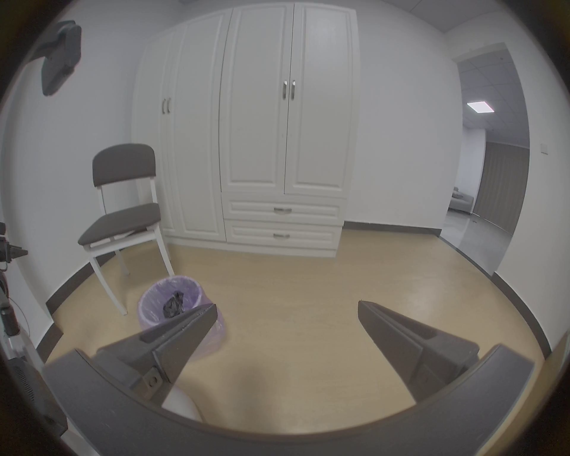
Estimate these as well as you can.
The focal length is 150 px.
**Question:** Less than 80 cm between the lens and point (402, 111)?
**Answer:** no

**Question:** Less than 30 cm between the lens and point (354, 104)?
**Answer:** no

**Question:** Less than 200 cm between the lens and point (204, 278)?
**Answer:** yes

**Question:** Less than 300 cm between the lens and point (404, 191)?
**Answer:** yes

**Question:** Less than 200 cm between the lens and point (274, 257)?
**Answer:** yes

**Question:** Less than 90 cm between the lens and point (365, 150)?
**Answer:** no

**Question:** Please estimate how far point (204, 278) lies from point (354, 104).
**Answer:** 132.5 cm

